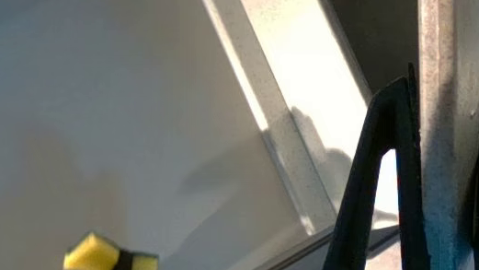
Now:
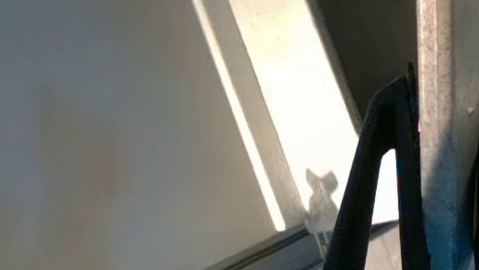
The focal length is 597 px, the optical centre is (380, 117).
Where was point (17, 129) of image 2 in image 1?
[44, 154]
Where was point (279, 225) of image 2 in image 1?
[310, 229]
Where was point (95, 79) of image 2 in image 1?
[116, 98]
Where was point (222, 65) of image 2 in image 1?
[241, 73]
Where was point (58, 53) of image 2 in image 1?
[78, 75]
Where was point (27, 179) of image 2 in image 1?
[57, 202]
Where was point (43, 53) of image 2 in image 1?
[63, 76]
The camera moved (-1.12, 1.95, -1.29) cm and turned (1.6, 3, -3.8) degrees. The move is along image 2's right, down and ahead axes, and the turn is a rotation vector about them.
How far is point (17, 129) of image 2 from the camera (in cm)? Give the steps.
Match in image 1: (44, 154)
Lens distortion: small
With the camera's turn undone = (44, 154) rotated by (-1.6, -3, 3.8) degrees = (-1, 148)
Parallax in y = 148 - 129 = 19 px
Pixels from centre = 148 - 117 = 31 px
Depth = (focal length * move down - pixels from centre * move ahead) / parallax = (597 * 1.95 - 31 * (-1.29)) / 19 = (1164.15 - (-39.99)) / 19 = 1204.14 / 19 = 63.4 cm
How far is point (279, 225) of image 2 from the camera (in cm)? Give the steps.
Match in image 1: (310, 229)
Lens distortion: small
With the camera's turn undone = (310, 229) rotated by (-1.6, -3, 3.8) degrees = (270, 241)
Parallax in y = 241 - 225 = 16 px
Pixels from centre = 241 - 117 = 124 px
Depth = (focal length * move down - pixels from centre * move ahead) / parallax = (597 * 1.95 - 124 * (-1.29)) / 16 = (1164.15 - (-159.96)) / 16 = 1324.11 / 16 = 82.8 cm
